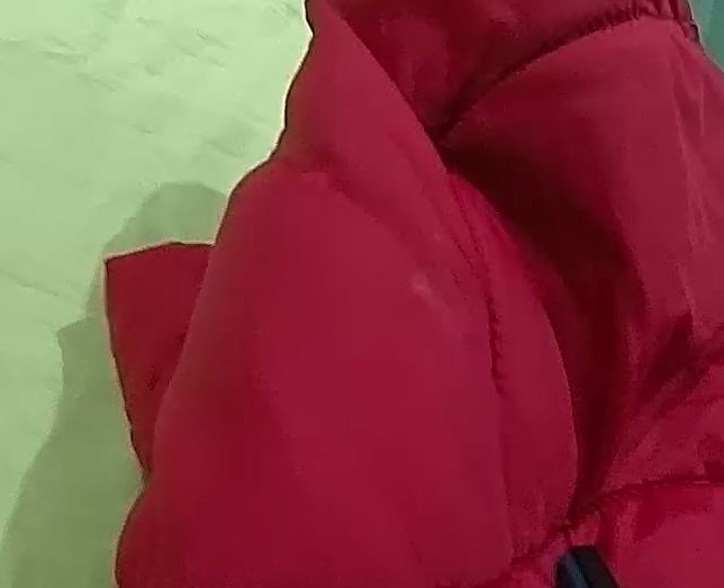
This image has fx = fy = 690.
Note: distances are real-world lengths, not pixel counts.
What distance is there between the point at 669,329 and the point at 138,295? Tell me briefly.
Looks like 5.0 inches.
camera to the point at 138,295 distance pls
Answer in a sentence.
It's about 6.8 inches away.
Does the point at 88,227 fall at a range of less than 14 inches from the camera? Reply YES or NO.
YES
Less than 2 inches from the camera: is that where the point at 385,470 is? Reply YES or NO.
NO
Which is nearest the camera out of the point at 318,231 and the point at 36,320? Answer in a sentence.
The point at 318,231 sits closer.
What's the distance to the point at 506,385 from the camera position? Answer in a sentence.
It's 3.9 inches away.
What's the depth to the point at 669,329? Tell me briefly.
4.6 inches.
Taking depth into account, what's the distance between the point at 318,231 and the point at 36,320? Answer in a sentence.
The distance is about 4.6 inches.
